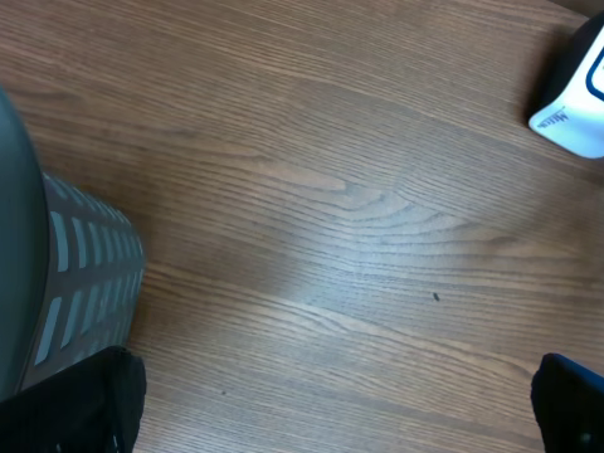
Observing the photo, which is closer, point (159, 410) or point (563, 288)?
point (159, 410)

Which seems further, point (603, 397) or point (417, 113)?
point (417, 113)

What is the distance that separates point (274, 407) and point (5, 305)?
12.33 inches

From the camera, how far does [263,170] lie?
0.390 meters

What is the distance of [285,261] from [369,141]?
14.2cm

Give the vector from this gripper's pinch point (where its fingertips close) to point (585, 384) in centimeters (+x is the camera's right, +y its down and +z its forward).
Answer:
(4.8, -0.4, -2.2)

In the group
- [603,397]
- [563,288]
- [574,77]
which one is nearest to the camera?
[603,397]

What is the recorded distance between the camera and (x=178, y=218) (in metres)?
0.382

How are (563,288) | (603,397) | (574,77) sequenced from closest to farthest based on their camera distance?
1. (603,397)
2. (574,77)
3. (563,288)

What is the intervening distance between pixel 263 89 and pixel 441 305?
27.2 cm

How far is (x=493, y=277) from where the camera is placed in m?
0.403

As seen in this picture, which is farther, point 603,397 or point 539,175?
point 539,175

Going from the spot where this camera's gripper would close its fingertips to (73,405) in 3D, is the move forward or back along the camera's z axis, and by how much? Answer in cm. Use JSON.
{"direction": "back", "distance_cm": 1.7}

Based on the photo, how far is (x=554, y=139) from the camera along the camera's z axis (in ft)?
1.318

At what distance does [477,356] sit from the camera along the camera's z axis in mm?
399

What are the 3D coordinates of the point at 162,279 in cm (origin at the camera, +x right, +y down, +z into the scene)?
(-12.5, 4.8, 38.0)

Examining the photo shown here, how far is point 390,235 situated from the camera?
1.300 feet

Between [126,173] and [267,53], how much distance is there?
0.563ft

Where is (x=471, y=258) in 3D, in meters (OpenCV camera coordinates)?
(0.172, 0.032, 0.402)

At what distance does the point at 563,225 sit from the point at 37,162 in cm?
45.6

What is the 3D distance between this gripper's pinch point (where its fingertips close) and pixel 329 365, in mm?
309

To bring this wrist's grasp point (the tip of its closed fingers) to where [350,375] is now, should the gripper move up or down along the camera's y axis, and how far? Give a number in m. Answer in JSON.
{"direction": "down", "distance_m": 0.109}

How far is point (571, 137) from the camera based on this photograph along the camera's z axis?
38.4 centimetres

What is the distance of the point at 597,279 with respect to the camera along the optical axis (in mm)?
411

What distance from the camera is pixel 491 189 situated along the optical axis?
406mm

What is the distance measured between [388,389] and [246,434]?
0.459 feet

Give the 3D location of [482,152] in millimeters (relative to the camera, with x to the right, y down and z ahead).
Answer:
(186, -76, 406)
